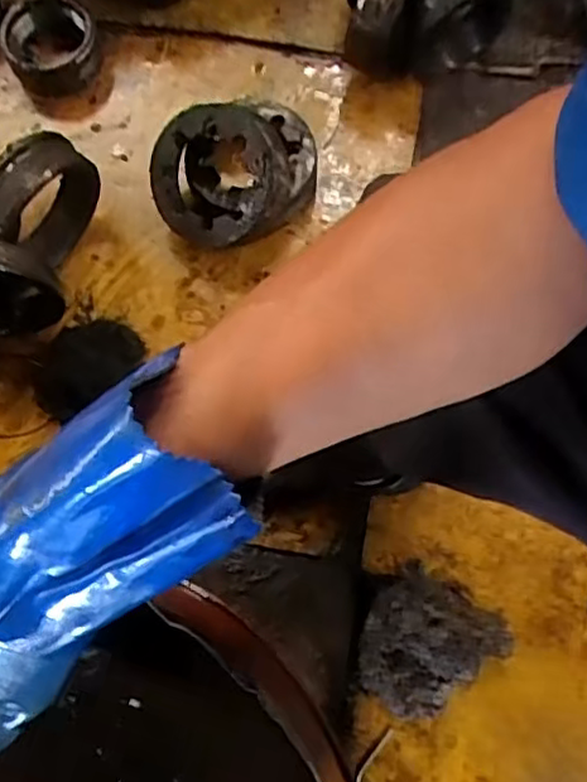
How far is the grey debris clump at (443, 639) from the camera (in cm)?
78.3
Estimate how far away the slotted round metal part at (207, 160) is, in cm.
90.8
